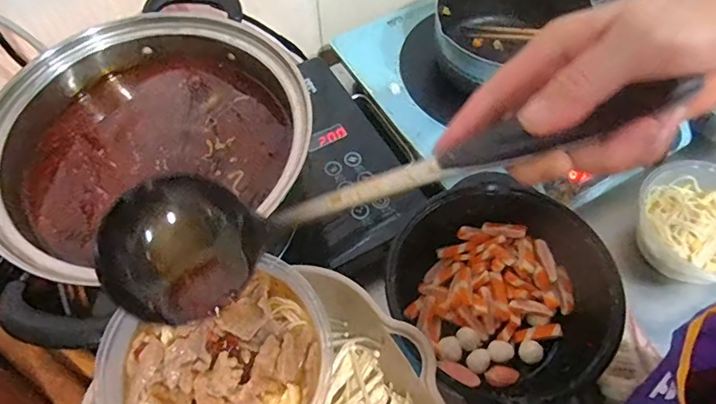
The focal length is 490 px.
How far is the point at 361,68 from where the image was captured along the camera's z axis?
2.156 feet

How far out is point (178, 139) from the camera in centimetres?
47.4

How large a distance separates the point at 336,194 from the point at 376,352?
0.19 meters

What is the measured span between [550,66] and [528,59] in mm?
11

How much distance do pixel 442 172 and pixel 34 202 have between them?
374 millimetres

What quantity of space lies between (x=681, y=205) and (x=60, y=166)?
65.2 centimetres

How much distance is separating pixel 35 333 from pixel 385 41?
536 millimetres

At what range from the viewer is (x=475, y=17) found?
665mm

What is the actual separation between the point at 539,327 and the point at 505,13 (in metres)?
0.41

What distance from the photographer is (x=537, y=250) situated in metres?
0.47

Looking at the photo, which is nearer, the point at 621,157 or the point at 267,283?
the point at 621,157

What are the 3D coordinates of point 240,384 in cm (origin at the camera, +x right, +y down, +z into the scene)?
(-7.2, 11.2, 29.9)

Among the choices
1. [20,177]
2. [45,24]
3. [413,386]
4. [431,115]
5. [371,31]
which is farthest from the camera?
[371,31]

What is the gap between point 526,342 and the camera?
454 mm

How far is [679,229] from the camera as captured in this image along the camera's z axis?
541 millimetres

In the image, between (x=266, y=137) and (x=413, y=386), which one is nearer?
(x=413, y=386)

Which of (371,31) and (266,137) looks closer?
(266,137)

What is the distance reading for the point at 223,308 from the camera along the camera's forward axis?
0.32 meters

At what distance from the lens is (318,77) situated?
2.121 ft

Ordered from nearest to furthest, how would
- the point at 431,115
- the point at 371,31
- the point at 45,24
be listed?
the point at 45,24, the point at 431,115, the point at 371,31

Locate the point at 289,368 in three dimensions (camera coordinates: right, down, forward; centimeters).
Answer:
(-4.3, 10.3, 30.3)

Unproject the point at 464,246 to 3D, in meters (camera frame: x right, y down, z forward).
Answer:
(0.107, 0.045, 0.493)

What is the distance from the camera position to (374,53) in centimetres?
67.0
